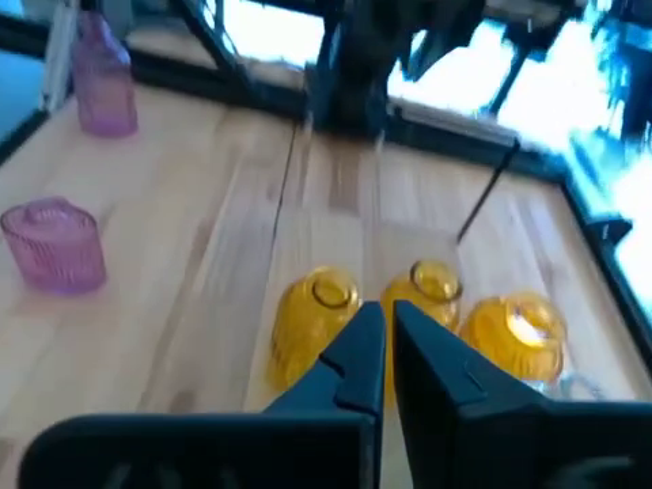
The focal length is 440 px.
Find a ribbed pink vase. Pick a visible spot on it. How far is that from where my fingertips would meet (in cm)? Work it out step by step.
Where the fingertips would meet: at (387, 321), depth: about 10.9 cm
Ribbed pink vase: at (48, 228), depth: about 33.8 cm
Ahead = object depth - fingertip depth = 33.8 - 10.9 = 22.9 cm
Right of the fingertips: about -24.0 cm
Down from the fingertips: about -3.2 cm
Total distance = sqrt(ahead^2 + right^2 + down^2) = sqrt(22.9^2 + (-24.0)^2 + (-3.2)^2) = 33.3 cm
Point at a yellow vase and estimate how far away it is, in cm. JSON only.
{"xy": [514, 328], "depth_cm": 29.6}
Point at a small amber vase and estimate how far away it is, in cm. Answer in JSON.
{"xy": [319, 303], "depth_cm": 26.9}
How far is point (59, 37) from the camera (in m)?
0.541
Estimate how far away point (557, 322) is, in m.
0.307
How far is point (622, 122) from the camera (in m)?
3.171
